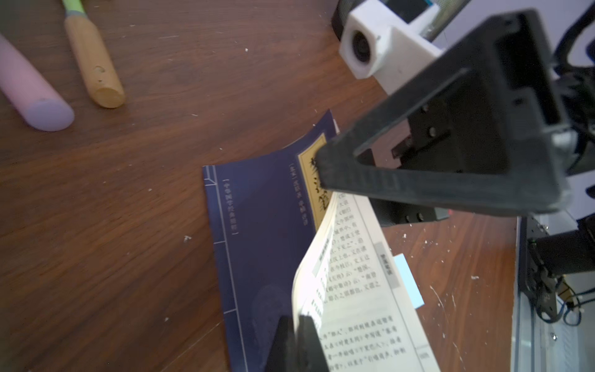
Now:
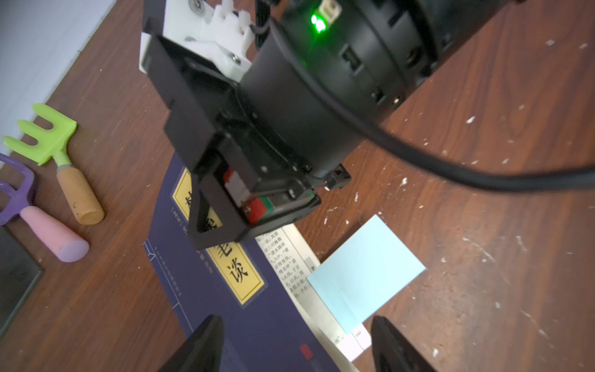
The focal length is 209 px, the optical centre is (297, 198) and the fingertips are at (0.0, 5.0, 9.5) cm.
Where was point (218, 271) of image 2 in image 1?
[314, 227]
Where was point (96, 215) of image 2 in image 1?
[116, 99]
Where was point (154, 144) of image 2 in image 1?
[215, 85]
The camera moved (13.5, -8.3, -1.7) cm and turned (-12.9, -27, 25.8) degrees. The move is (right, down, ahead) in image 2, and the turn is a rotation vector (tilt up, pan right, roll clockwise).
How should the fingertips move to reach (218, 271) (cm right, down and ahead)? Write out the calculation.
In image 1: (314, 227)
Lens distortion: small
Without the rotation = (314, 227) rotated by (12.9, 27, -25.8) degrees = (425, 144)
Shift in x = 425 - 218 = 207 px
Pixels from centre = 425 - 297 = 128 px
Depth = (focal length * move right - pixels from centre * move ahead) / shift = (209 * 13.5 - 128 * (-1.7)) / 207 = (2821.5 - (-217.6)) / 207 = 3039.1 / 207 = 14.7 cm
Right of the camera ≈ -5.5 cm
Down from the camera ≈ 4.8 cm
From the fingertips = (right, down, depth) - fingertips = (-5.5, 4.8, 14.7) - (0.0, 5.0, 9.5) = (-5.5, -0.2, 5.2) cm
Would closing now pinch that exact spot? no
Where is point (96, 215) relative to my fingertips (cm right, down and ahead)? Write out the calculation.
In image 1: (116, 99)
Lens distortion: small
Without the rotation = (116, 99) rotated by (12.9, 27, -25.8) degrees = (208, 129)
Shift in x = 208 - 96 = 112 px
Pixels from centre = 208 - 297 = -89 px
Depth = (focal length * move right - pixels from centre * move ahead) / shift = (209 * 13.5 - (-89) * (-1.7)) / 112 = (2821.5 - 151.3) / 112 = 2670.2 / 112 = 23.8 cm
Right of the camera ≈ -23.0 cm
Down from the camera ≈ 1.7 cm
From the fingertips = (right, down, depth) - fingertips = (-23.0, 1.7, 23.8) - (0.0, 5.0, 9.5) = (-23.0, -3.3, 14.3) cm
Would closing now pinch that exact spot? no
